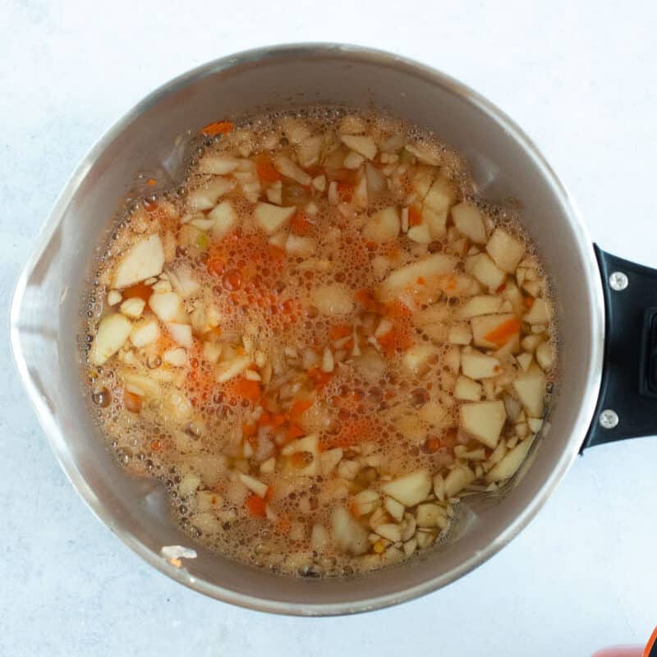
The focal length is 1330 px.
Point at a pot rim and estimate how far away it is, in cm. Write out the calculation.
Pixel: (374, 59)
Edges: (95, 515), (535, 145)
Apparent span = √((535 − 95)² + (515 − 145)²) = 575 px
Real span ≈ 16.0 cm
Distance from the camera = focal length × real span / apparent span = 1330 × 16.0 / 575 = 37.0 cm
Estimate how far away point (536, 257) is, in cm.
40.1
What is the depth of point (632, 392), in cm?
37.0
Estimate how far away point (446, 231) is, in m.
0.416
